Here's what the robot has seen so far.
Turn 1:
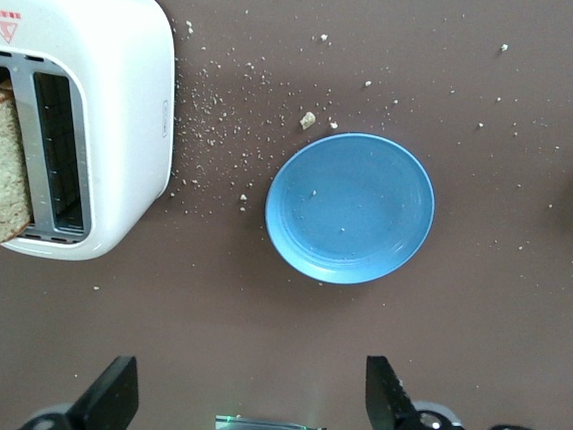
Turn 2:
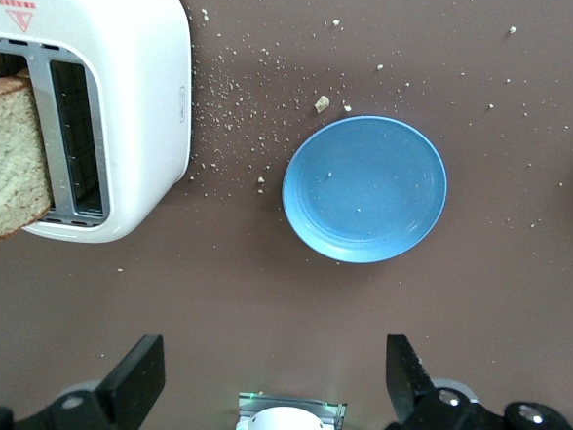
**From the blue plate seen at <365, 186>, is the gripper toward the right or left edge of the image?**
Left

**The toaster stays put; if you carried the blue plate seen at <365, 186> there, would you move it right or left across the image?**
Left

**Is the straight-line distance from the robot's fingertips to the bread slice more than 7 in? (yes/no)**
Yes

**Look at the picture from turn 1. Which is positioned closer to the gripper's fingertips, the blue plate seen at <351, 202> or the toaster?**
The toaster

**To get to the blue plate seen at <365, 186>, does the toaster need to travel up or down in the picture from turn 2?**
Down

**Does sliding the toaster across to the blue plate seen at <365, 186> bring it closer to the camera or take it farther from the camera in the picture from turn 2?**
Farther

